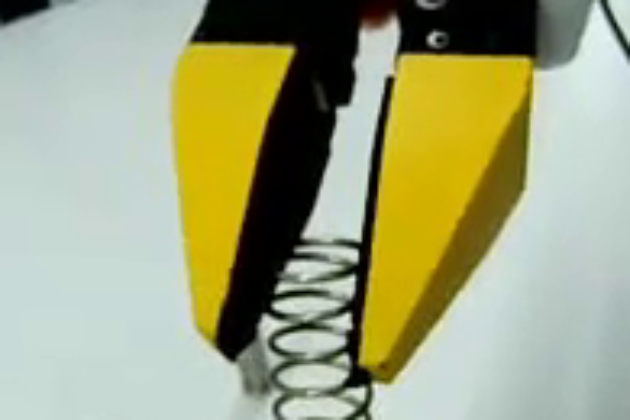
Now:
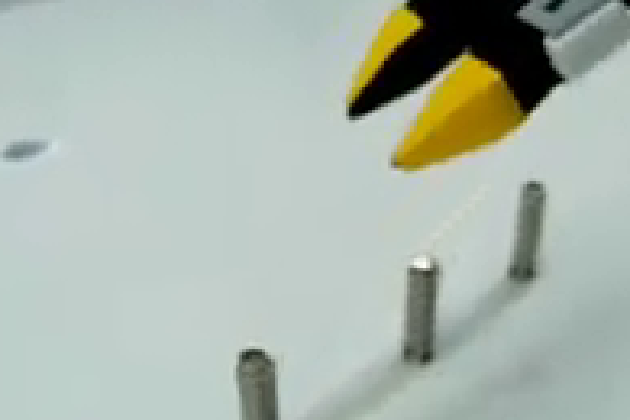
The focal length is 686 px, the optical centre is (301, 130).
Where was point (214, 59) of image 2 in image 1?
out of view
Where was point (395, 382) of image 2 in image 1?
out of view
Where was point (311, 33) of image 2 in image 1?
[15, 131]
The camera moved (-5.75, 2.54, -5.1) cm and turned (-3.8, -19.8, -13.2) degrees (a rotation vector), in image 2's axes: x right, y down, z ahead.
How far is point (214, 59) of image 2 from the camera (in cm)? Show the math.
Match in image 1: out of view, so can't triangulate
Depth by eye: about 74.9 cm
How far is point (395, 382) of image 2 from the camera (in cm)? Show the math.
Match in image 1: out of view, so can't triangulate
Depth by eye: about 31.1 cm
